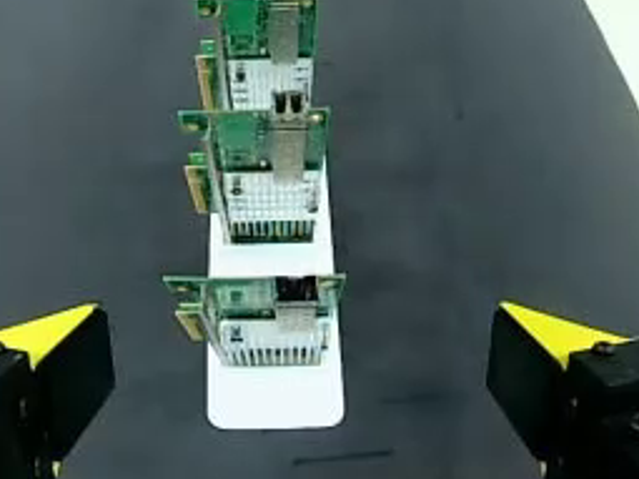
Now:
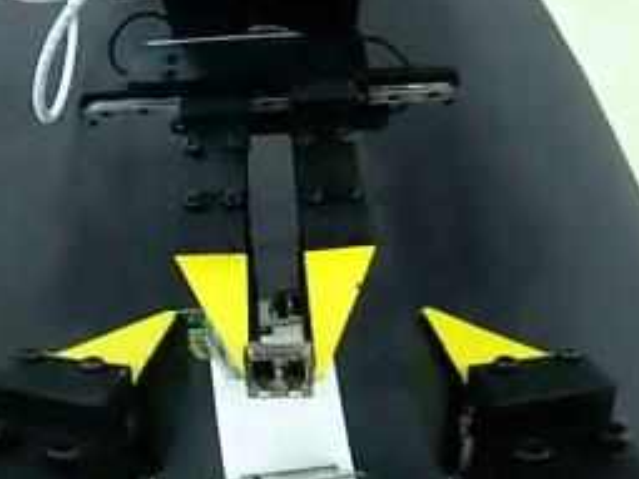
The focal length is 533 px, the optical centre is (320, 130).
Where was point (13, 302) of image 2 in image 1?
[46, 99]
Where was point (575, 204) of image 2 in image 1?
[558, 69]
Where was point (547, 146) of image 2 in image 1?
[535, 24]
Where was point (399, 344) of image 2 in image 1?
[387, 149]
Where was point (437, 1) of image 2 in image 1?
out of view
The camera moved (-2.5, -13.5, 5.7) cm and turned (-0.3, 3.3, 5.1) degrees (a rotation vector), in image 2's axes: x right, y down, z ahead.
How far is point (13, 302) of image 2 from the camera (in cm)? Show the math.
In image 1: (46, 99)
Lens distortion: too large to triangulate
Estimated depth ≈ 33.4 cm
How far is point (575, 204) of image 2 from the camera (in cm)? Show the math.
In image 1: (558, 69)
Lens distortion: too large to triangulate
Estimated depth ≈ 39.4 cm
